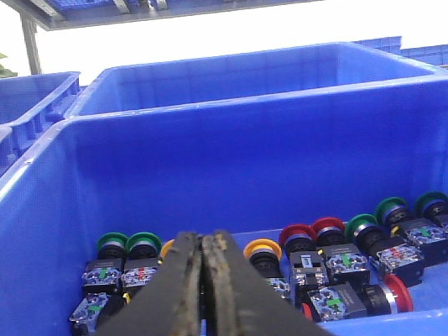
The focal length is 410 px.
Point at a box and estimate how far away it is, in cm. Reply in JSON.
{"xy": [325, 65], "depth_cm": 73.4}
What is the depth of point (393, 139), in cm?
44.1
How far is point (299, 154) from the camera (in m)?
0.441
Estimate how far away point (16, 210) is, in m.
0.282
